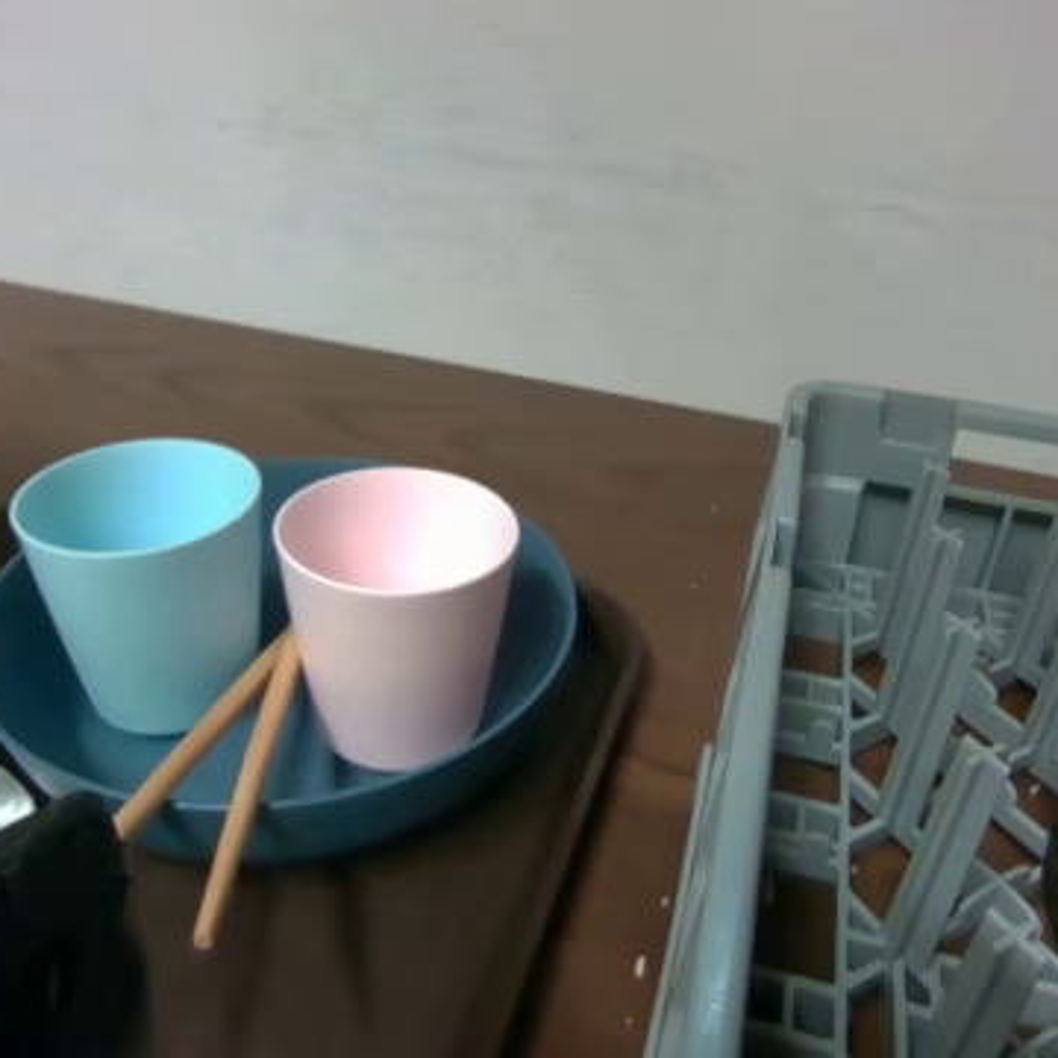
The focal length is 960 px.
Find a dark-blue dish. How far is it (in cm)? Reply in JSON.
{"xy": [339, 806], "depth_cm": 26.6}
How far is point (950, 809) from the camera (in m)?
0.232
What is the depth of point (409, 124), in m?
0.585
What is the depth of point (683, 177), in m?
0.551
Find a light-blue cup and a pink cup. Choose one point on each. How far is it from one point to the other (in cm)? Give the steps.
Light-blue cup: at (136, 518), depth ~ 33.2 cm
Pink cup: at (398, 533), depth ~ 32.7 cm
Gap across the image ~ 9.3 cm
Depth gap = 33.2 - 32.7 = 0.5 cm
Straight-line distance = sqrt(gap across the image**2 + depth gap**2) = sqrt(9.3**2 + 0.5**2) = 9.3 cm
